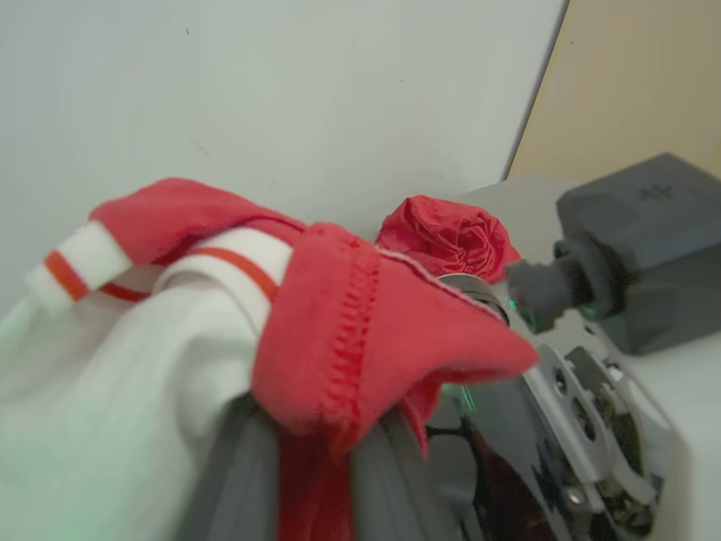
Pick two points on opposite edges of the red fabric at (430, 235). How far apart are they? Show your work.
Real size ≈ 18.7 cm
Endpoints: (382, 225), (518, 254)
Size in the image = √((518 - 382)² + (254 - 225)²) = 139 px
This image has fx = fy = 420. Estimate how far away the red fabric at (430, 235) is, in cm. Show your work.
Distance = focal length × real size / size in the image = 420 × 18.7 / 139 = 56.5 cm
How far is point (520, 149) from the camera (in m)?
1.282
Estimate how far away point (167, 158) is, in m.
0.654
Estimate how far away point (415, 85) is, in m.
0.991
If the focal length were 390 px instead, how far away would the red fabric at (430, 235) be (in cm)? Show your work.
Distance = focal length × real size / size in the image = 390 × 18.7 / 139 = 52.5 cm
